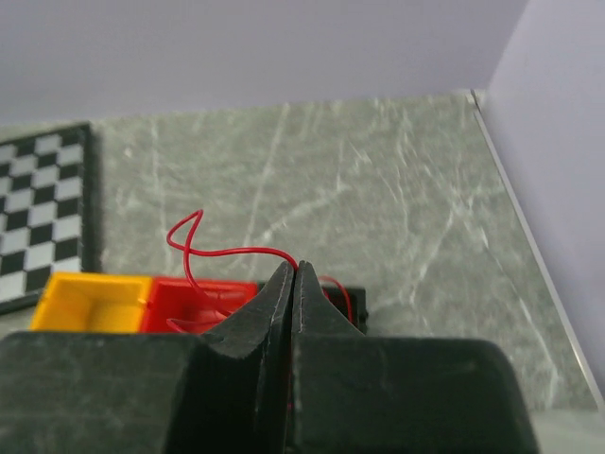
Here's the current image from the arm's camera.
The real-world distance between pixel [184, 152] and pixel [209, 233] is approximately 0.17 meters.
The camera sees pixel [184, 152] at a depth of 0.62 meters.
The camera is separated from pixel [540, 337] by 0.46 meters.
